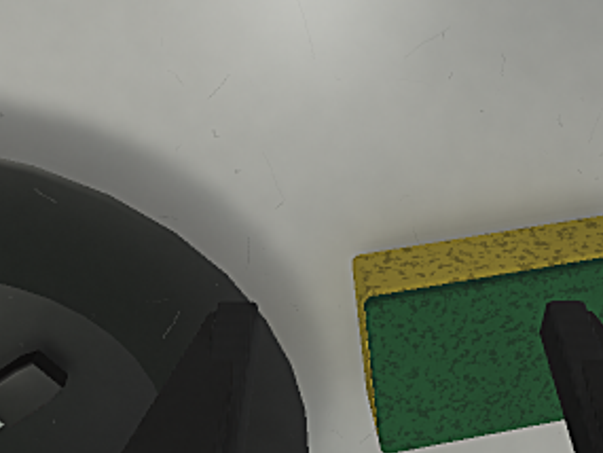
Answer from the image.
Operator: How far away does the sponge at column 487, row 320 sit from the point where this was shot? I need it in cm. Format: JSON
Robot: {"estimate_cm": 22.8}
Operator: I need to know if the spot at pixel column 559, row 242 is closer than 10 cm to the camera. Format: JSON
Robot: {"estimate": false}
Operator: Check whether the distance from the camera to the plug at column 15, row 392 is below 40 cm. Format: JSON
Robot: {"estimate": true}
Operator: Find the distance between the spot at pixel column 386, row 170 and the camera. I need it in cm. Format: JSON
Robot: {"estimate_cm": 23.8}
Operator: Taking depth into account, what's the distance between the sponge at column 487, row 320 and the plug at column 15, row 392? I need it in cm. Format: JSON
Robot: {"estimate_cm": 16.4}
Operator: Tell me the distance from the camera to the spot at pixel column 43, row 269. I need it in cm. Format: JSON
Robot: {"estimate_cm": 23.6}
